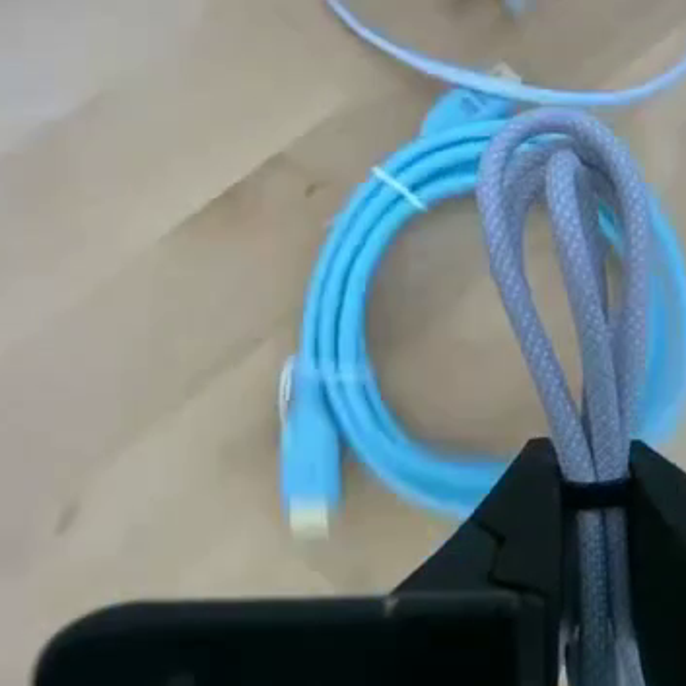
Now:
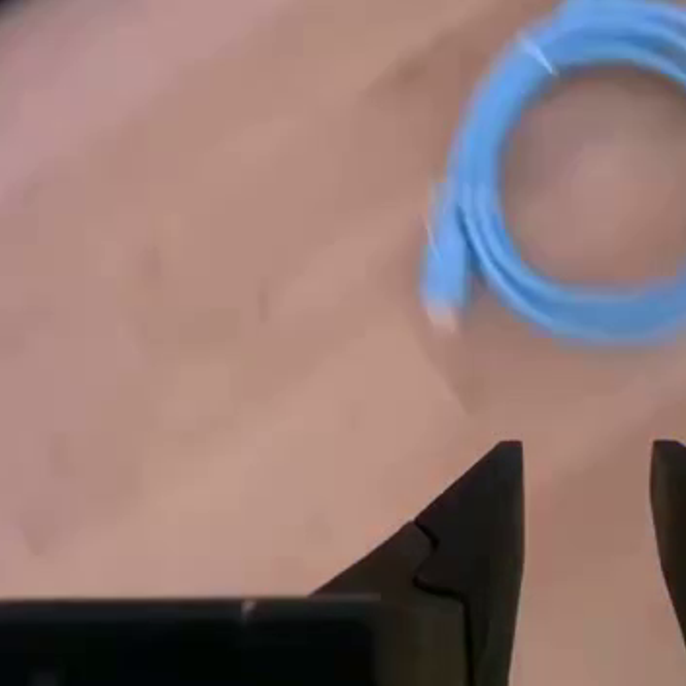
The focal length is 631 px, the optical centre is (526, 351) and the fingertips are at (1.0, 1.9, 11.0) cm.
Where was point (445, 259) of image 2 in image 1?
[310, 455]
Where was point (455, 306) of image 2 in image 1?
[328, 503]
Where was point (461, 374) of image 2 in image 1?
[339, 566]
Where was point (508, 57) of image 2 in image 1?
[364, 198]
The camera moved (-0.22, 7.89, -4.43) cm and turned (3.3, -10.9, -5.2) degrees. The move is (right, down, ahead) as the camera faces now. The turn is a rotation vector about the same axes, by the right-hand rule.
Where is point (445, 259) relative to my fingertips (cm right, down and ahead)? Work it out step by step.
Same point in image 1: (310, 455)
Lens distortion: small
With the camera's turn undone = (310, 455) rotated by (-3.3, 10.9, 5.2) degrees = (426, 473)
Parallax in y = 473 − 259 = 214 px
Pixels from centre = 473 − 351 = 122 px
Depth = (focal length × move down − pixels from centre × move ahead) ÷ parallax = (631 × 7.89 − 122 × (-4.43)) ÷ 214 = (4978.59 − (-540.46)) ÷ 214 = 5519.05 ÷ 214 = 25.8 cm
Right of the camera = (x − centre x) × depth ÷ focal length = (445 − 526) × 25.8 ÷ 631 = -3.3 cm
Down from the camera = (y − centre y) × depth ÷ focal length = (259 − 351) × 25.8 ÷ 631 = -3.8 cm
Offset = (right, down, depth) − fingertips = (-3.3, -3.8, 25.8) − (1.0, 1.9, 11.0) = (-4.3, -5.7, 14.8) cm
Between the fingers? no
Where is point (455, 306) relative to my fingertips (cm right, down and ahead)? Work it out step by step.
Same point in image 1: (328, 503)
Lens distortion: small
With the camera's turn undone = (328, 503) rotated by (-3.3, 10.9, 5.2) degrees = (438, 522)
Parallax in y = 522 − 306 = 216 px
Pixels from centre = 522 − 351 = 171 px
Depth = (focal length × move down − pixels from centre × move ahead) ÷ parallax = (631 × 7.89 − 171 × (-4.43)) ÷ 216 = (4978.59 − (-757.53)) ÷ 216 = 5736.12 ÷ 216 = 26.6 cm
Right of the camera = (x − centre x) × depth ÷ focal length = (455 − 526) × 26.6 ÷ 631 = -3.0 cm
Down from the camera = (y − centre y) × depth ÷ focal length = (306 − 351) × 26.6 ÷ 631 = -1.9 cm
Offset = (right, down, depth) − fingertips = (-3.0, -1.9, 26.6) − (1.0, 1.9, 11.0) = (-4.0, -3.8, 15.6) cm
Between the fingers? no
